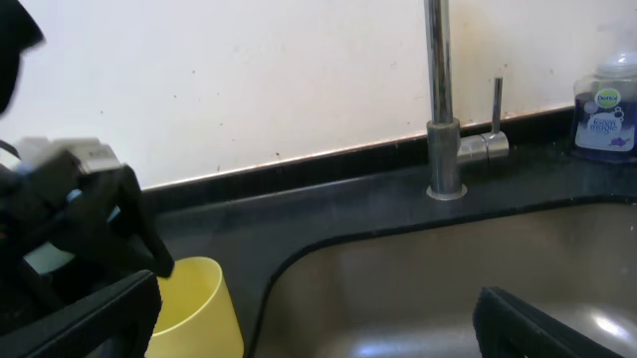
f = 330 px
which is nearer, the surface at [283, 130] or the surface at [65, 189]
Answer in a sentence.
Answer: The surface at [65, 189] is nearer the lens.
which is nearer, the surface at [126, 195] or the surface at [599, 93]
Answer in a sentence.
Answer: The surface at [126, 195] is nearer the lens.
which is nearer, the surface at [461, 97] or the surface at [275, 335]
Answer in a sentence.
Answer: The surface at [275, 335] is nearer the lens.
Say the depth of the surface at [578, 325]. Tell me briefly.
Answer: Looks like 0.38 m.
